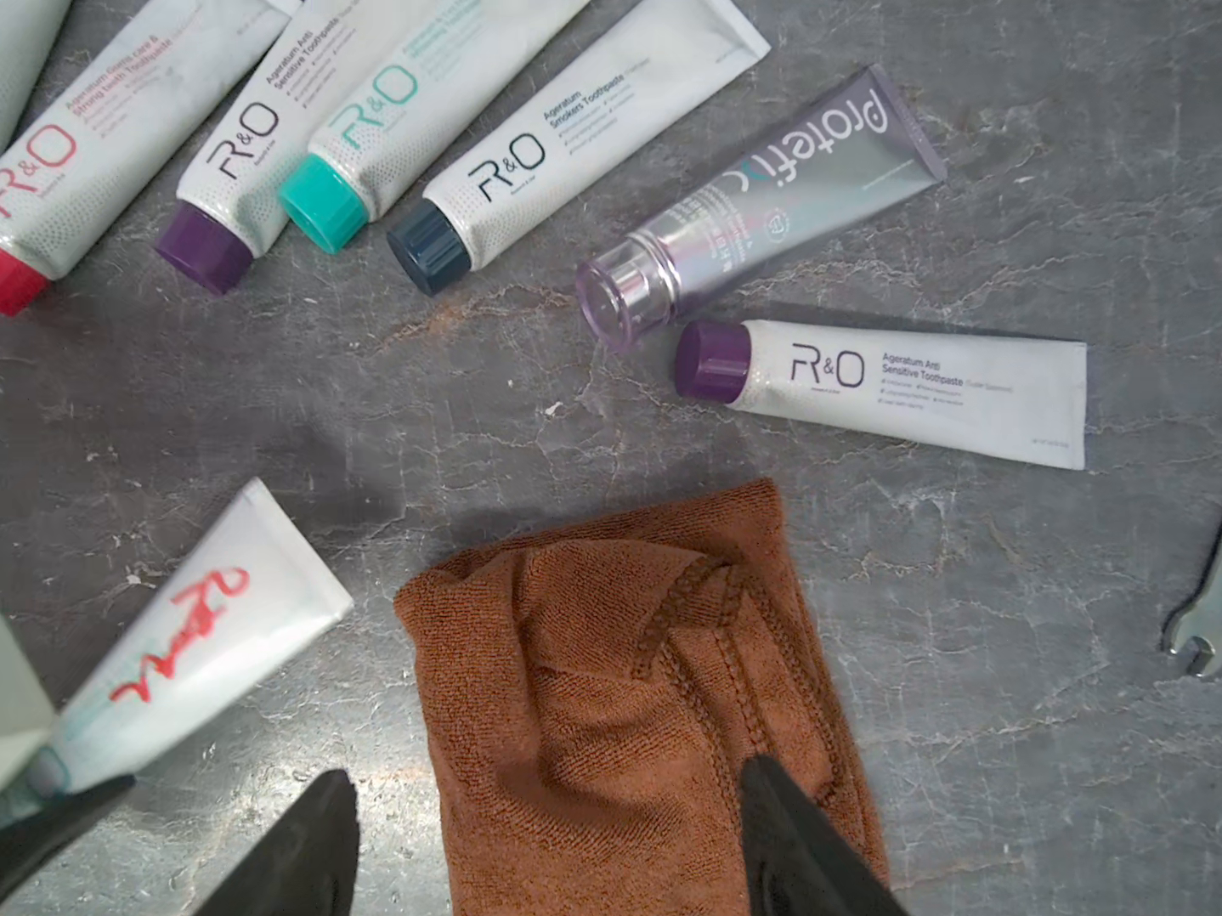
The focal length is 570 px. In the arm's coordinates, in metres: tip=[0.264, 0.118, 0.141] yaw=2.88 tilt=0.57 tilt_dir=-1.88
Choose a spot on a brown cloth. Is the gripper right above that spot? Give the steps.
Brown cloth: pixel (620, 653)
Going straight down, the gripper lands at: (537, 689)
Gap right in the picture: about 0.026 m
Gap up in the picture: about 0.015 m
Picture right, in the arm's axes = (cos(yaw), sin(yaw)) = (cos(2.88), sin(2.88)) = (-0.966, 0.259)
Picture up, in the arm's axes = (-sin(yaw), cos(yaw)) = (-0.259, -0.966)
Move = gap right * picture right + gap up * picture up = 0.026 * (-0.966, 0.259) + 0.015 * (-0.259, -0.966) = (-0.029, -0.008) m
New position = tip + move = (0.264, 0.118) + (-0.029, -0.008) = (0.235, 0.110) m
Distance to move = sqrt((-0.029)^2 + (-0.008)^2) = 0.030 m
Lined up (within 0.02 m)? 0.030 >= 0.02, so no
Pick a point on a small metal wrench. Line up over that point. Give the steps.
Small metal wrench: pixel (1198, 624)
Going straight down, the gripper lands at: (537, 689)
Gap right in the picture: about 0.276 m
Gap up in the picture: about 0.020 m
Picture right, in the arm's axes = (cos(yaw), sin(yaw)) = (cos(2.88), sin(2.88)) = (-0.966, 0.259)
Picture up, in the arm's axes = (-sin(yaw), cos(yaw)) = (-0.259, -0.966)
Move = gap right * picture right + gap up * picture up = 0.276 * (-0.966, 0.259) + 0.020 * (-0.259, -0.966) = (-0.272, 0.052) m
New position = tip + move = (0.264, 0.118) + (-0.272, 0.052) = (-0.008, 0.170) m
Distance to move = sqrt((-0.272)^2 + 0.052^2) = 0.277 m
Already lined up (within 0.02 m)? 0.277 >= 0.02, so no
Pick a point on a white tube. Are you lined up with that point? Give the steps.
White tube: pixel (677, 48)
Going straight down, the gripper lands at: (537, 689)
Gap right in the picture: about 0.054 m
Gap up in the picture: about 0.235 m
Picture right, in the arm's axes = (cos(yaw), sin(yaw)) = (cos(2.88), sin(2.88)) = (-0.966, 0.259)
Picture up, in the arm's axes = (-sin(yaw), cos(yaw)) = (-0.259, -0.966)
Move = gap right * picture right + gap up * picture up = 0.054 * (-0.966, 0.259) + 0.235 * (-0.259, -0.966) = (-0.113, -0.213) m
New position = tip + move = (0.264, 0.118) + (-0.113, -0.213) = (0.151, -0.095) m
Distance to move = sqrt((-0.113)^2 + (-0.213)^2) = 0.241 m
Lined up (within 0.02 m)? 0.241 >= 0.02, so no
